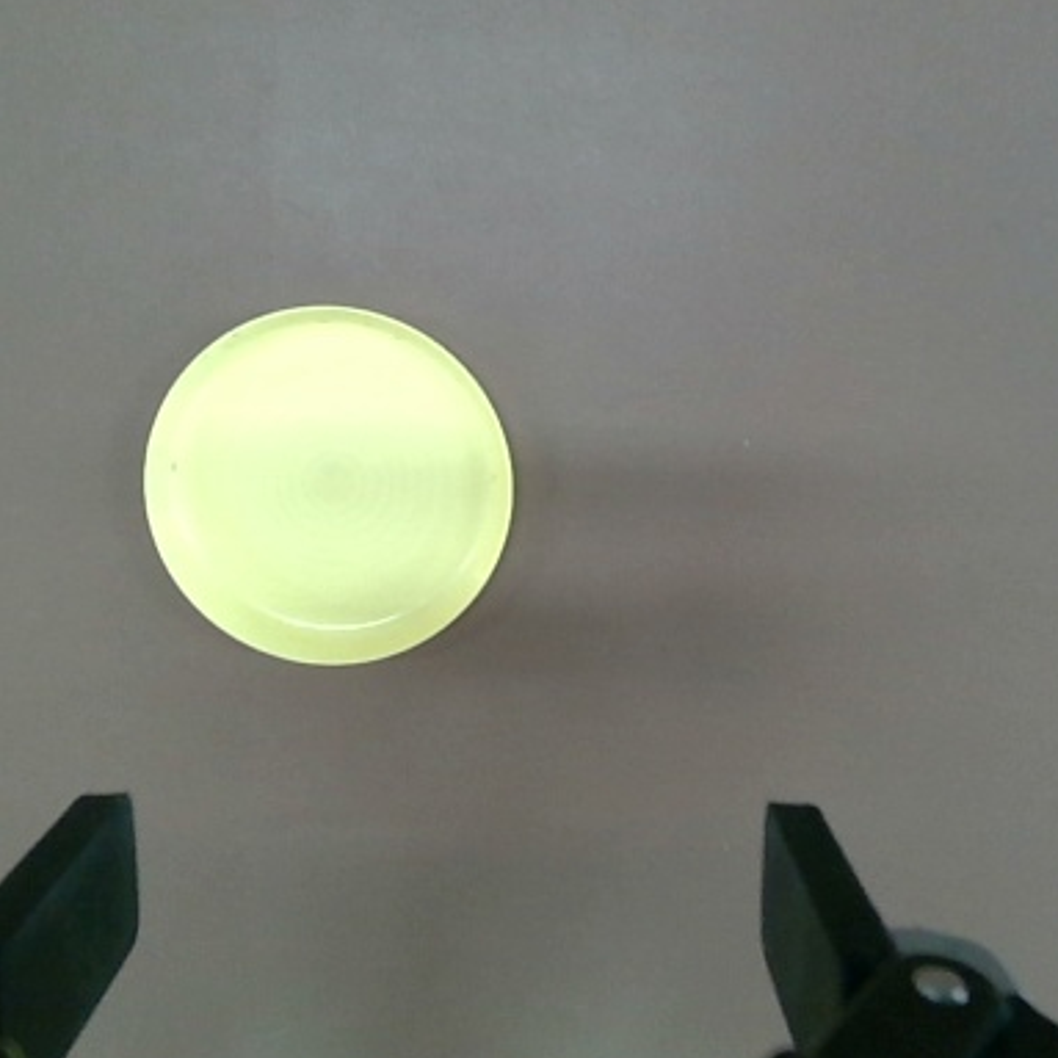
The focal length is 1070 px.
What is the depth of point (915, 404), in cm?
55.7
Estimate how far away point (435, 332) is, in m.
0.55
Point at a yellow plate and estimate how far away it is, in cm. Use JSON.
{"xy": [330, 487], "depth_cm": 55.3}
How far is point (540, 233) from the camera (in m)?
0.54
